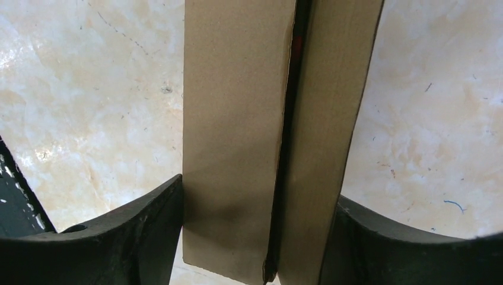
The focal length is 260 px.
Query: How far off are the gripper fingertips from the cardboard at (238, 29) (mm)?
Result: 82
